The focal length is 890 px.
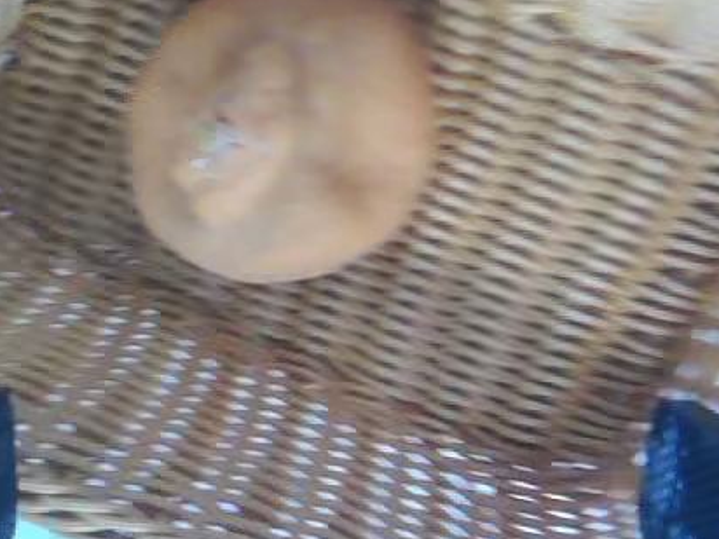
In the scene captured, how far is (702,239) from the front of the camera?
252 millimetres

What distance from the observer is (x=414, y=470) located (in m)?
0.262

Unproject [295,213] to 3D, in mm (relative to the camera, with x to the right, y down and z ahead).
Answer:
(-15, -13, 217)

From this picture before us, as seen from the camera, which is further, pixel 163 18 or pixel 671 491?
pixel 163 18

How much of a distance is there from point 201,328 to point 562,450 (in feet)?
0.370

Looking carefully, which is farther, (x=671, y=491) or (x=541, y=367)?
(x=541, y=367)

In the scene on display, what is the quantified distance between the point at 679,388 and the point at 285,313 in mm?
114

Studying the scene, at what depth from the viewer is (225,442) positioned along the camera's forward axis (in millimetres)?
244

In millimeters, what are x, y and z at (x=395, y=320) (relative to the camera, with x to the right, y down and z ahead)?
(11, 15, 271)

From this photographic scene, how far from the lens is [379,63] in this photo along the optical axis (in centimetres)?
21.8

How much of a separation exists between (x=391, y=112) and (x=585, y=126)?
0.203 ft

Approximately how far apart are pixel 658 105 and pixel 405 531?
13.2cm

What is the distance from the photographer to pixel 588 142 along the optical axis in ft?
0.822

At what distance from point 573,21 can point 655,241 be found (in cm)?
6.5

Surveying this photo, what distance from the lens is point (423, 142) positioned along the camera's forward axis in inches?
9.13

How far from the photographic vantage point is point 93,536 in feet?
0.695

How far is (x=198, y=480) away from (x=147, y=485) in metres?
0.013

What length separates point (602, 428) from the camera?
0.883 ft

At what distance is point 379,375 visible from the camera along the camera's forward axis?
275mm

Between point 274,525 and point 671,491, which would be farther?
point 274,525

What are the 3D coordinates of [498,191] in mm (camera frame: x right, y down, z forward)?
(39, -22, 257)
